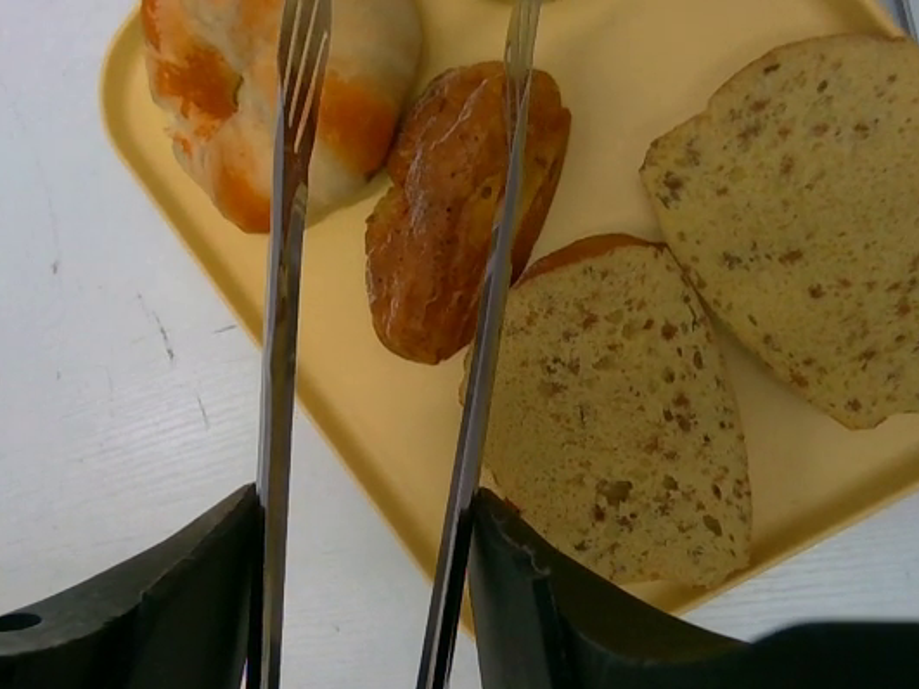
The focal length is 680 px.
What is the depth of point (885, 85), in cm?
17.8
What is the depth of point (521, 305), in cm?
22.2
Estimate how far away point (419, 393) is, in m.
0.265
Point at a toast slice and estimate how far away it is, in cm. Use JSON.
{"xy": [800, 194], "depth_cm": 18.9}
